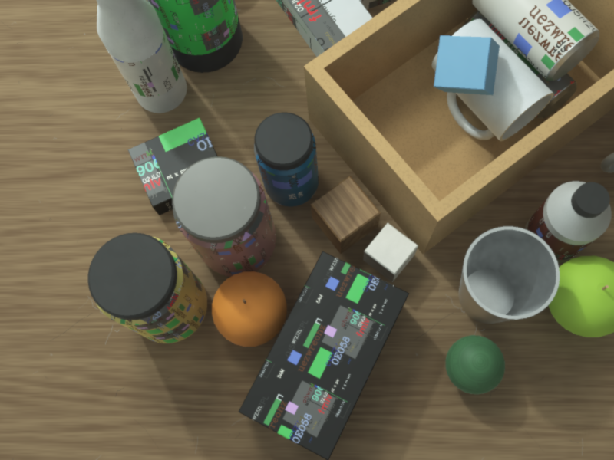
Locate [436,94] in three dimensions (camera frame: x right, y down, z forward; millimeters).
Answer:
(146, -153, 808)

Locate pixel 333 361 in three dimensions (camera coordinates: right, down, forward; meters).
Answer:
(0.025, 0.122, 0.666)

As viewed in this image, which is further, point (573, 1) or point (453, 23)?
point (453, 23)

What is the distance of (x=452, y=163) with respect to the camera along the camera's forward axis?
2.573ft

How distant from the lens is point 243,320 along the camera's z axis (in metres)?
0.68

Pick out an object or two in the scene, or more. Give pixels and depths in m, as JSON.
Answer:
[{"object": "bottle", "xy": [572, 218], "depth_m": 0.657}, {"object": "box", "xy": [170, 160], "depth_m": 0.770}, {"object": "jar", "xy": [147, 288], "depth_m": 0.609}, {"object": "ball", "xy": [475, 364], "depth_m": 0.671}]

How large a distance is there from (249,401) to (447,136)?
36.0 cm

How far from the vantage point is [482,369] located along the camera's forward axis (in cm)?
66.9

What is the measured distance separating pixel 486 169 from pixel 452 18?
0.768ft

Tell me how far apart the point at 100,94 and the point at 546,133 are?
49.4 centimetres

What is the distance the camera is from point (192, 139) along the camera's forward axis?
77.5 cm

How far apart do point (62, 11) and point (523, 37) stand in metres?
0.54

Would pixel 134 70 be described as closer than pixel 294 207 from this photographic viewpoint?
Yes

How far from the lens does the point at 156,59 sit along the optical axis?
0.72 m

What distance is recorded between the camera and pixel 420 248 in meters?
0.76

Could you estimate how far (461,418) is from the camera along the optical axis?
0.71m

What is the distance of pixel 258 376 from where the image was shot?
0.67 meters
